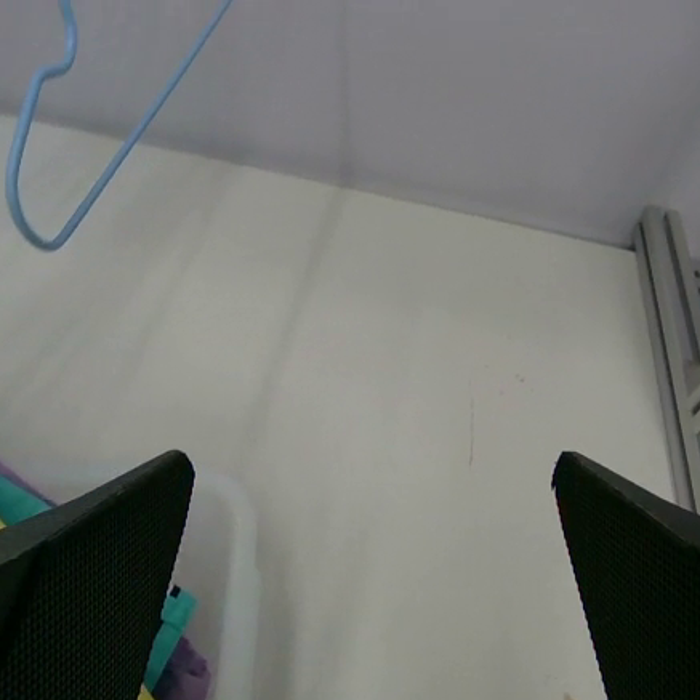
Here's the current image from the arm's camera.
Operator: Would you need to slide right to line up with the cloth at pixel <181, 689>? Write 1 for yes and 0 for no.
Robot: 0
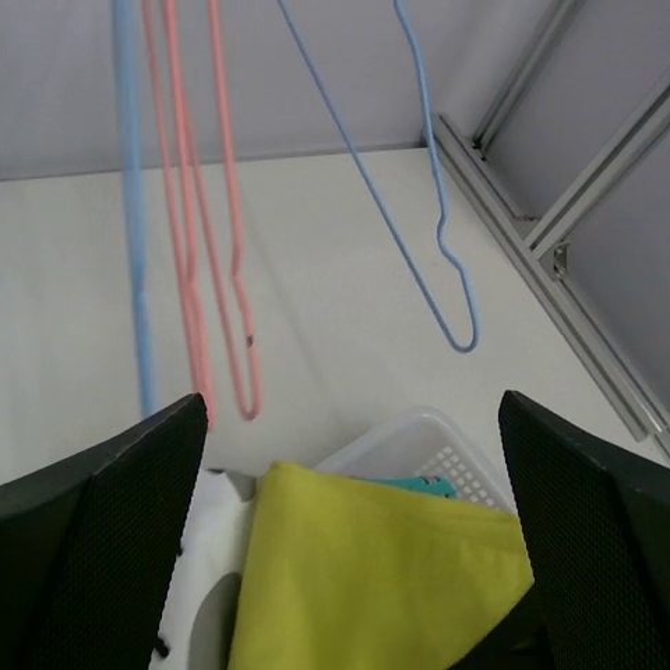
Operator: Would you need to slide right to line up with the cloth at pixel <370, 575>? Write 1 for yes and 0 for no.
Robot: 1
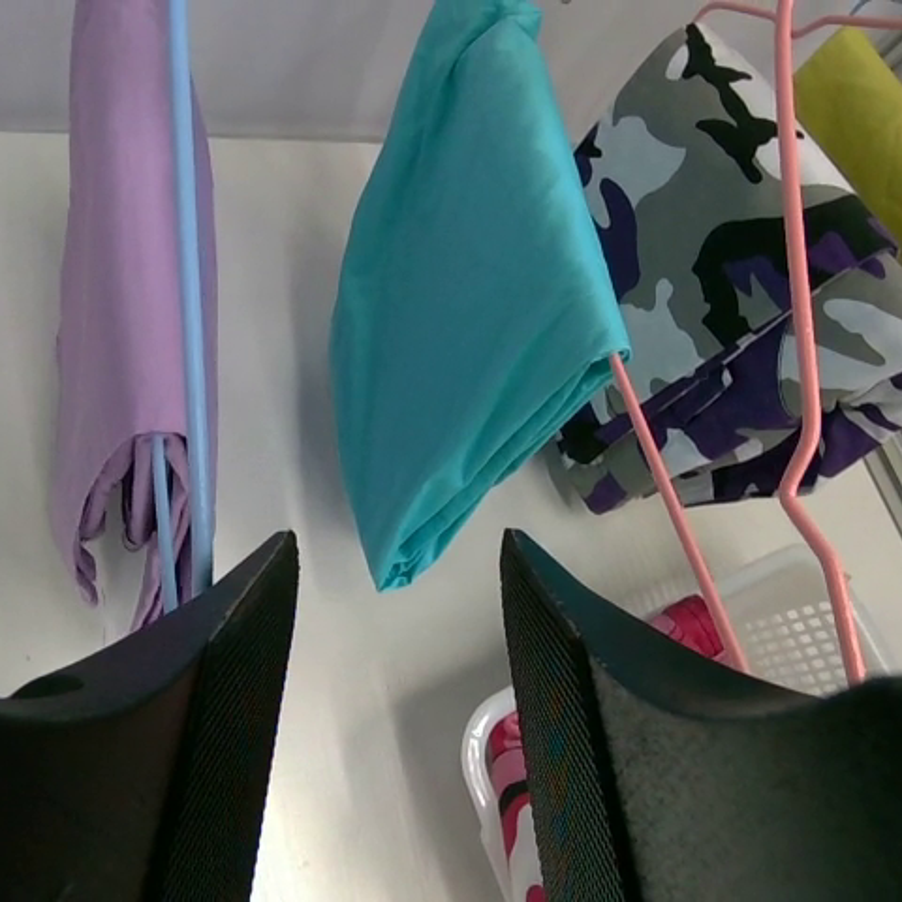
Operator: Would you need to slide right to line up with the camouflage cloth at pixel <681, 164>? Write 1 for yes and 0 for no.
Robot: 1
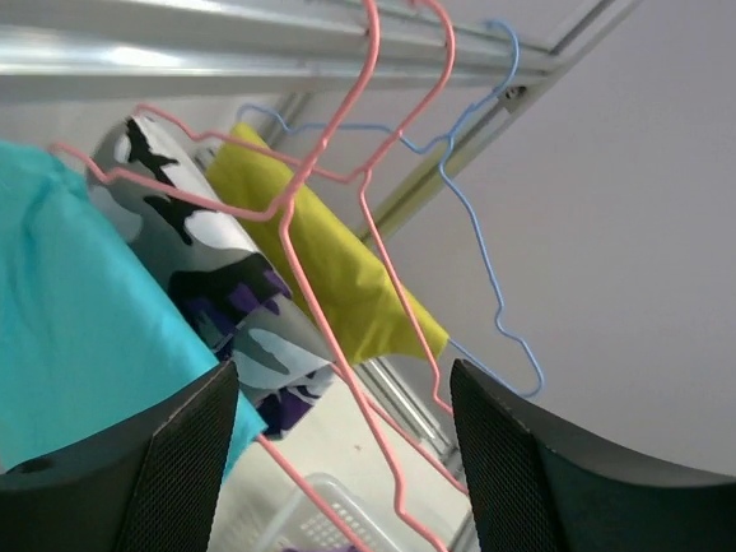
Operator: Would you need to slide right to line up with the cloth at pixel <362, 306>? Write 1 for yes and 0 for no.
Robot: 1
